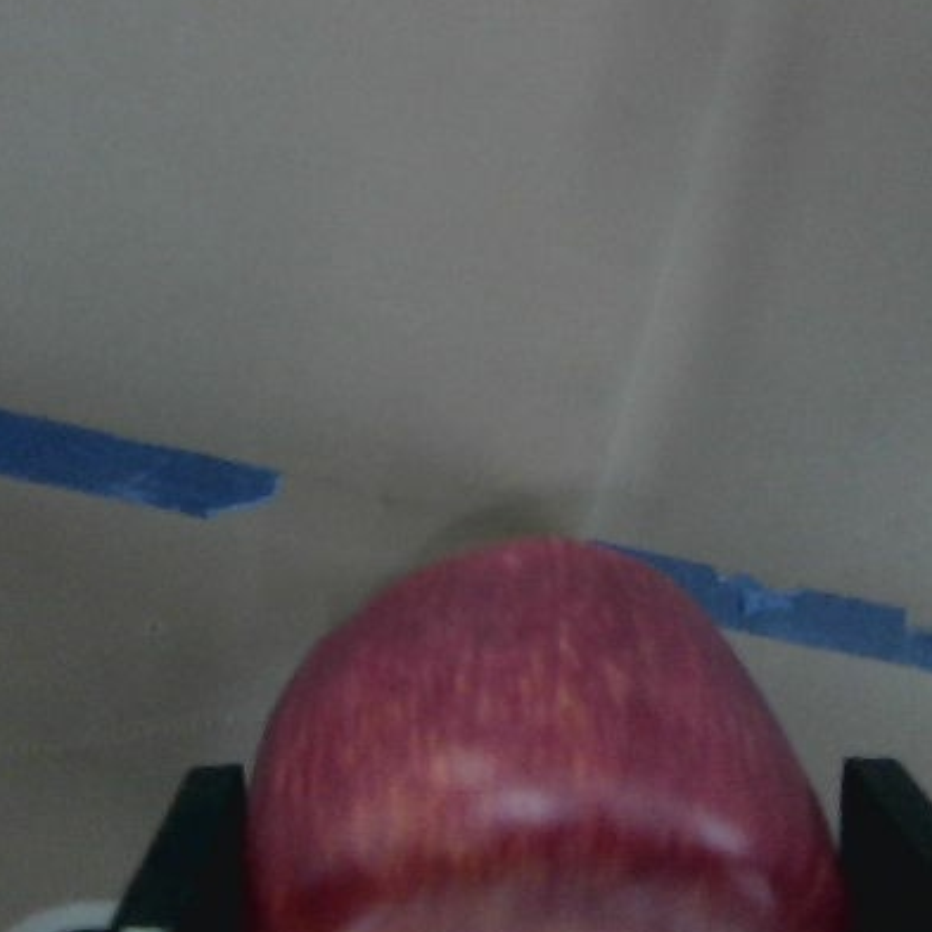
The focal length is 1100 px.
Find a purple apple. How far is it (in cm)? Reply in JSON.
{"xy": [527, 764], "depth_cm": 12.9}
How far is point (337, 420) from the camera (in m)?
0.171
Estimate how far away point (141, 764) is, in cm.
17.8
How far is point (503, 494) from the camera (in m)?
0.177
